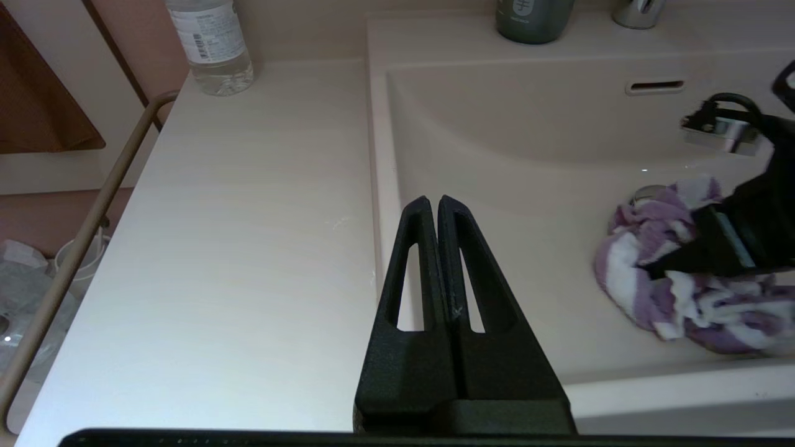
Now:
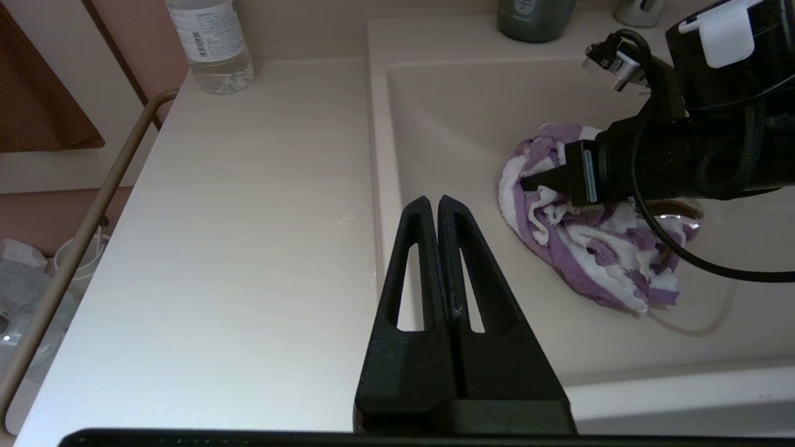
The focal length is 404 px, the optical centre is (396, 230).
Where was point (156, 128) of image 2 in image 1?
[157, 129]
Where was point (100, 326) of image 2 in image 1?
[100, 327]
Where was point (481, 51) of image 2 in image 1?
[480, 52]
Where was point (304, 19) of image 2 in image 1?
[303, 21]
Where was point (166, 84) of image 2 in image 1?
[167, 86]
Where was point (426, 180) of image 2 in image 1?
[427, 182]
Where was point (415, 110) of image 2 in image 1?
[415, 111]
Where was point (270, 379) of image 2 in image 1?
[270, 379]
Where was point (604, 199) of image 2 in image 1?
moved
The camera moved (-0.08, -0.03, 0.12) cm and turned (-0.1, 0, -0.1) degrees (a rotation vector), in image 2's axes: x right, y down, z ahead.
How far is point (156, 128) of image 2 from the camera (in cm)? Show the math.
Match in image 1: (157, 129)
Lens distortion: small
With the camera's turn undone = (157, 129) rotated by (0.1, 0, 0.1) degrees = (157, 128)
Shift in x = 157 − 156 = 1 px, too small to triangulate
Estimated depth ≈ 49.2 cm
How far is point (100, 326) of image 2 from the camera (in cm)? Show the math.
Match in image 1: (100, 327)
Lens distortion: small
With the camera's turn undone = (100, 327) rotated by (0.1, 0, 0.1) degrees = (100, 326)
Shift in x = 100 − 100 = 0 px, too small to triangulate
Estimated depth ≈ 28.6 cm
